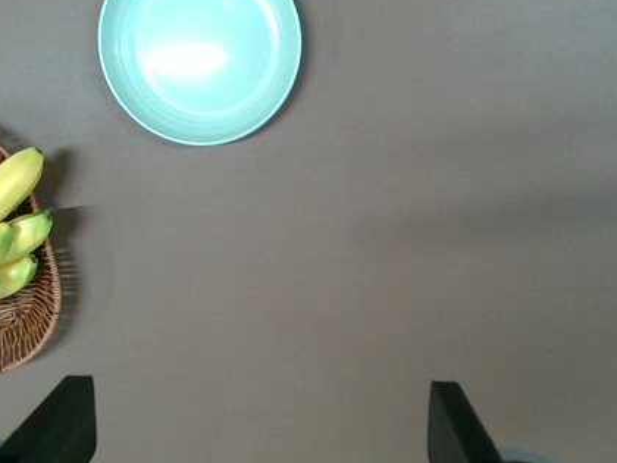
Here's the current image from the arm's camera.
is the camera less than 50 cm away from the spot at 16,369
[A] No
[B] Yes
[A] No

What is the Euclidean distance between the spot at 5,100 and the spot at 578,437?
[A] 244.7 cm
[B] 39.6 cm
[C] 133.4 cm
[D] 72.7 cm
[D] 72.7 cm

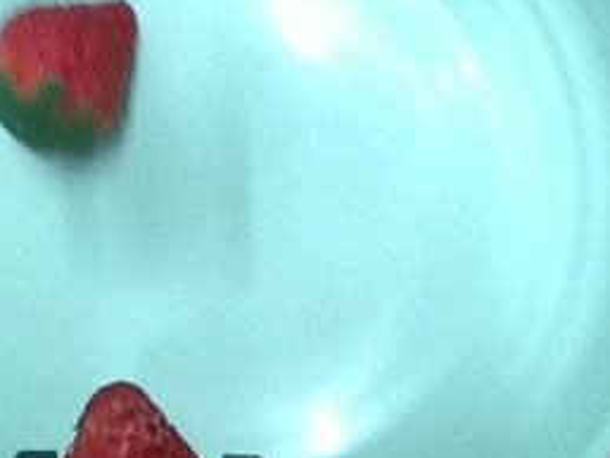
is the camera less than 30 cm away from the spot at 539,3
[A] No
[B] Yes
[B] Yes

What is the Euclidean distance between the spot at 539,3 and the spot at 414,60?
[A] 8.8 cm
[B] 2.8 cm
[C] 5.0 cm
[B] 2.8 cm

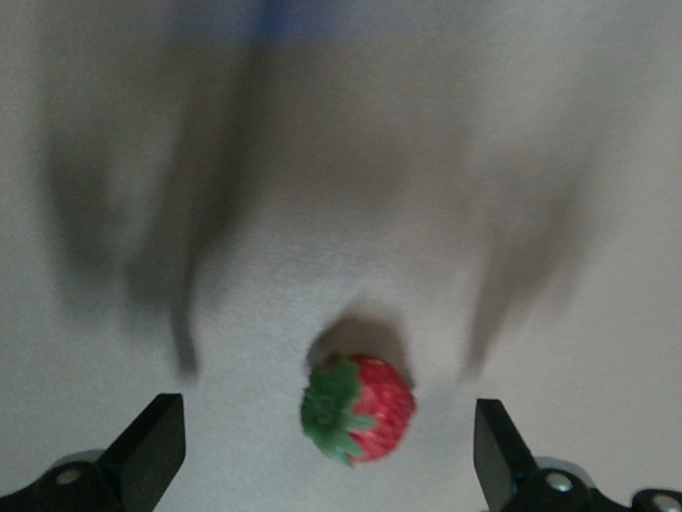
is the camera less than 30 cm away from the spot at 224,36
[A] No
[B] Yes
[B] Yes

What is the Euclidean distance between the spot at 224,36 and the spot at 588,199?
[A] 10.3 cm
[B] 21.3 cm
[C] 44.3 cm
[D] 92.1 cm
[A] 10.3 cm

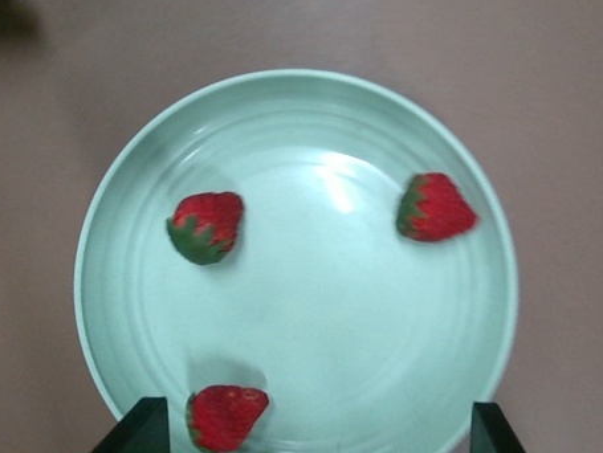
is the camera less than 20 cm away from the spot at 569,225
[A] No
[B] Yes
[A] No

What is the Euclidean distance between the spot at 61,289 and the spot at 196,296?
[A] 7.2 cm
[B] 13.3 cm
[A] 7.2 cm

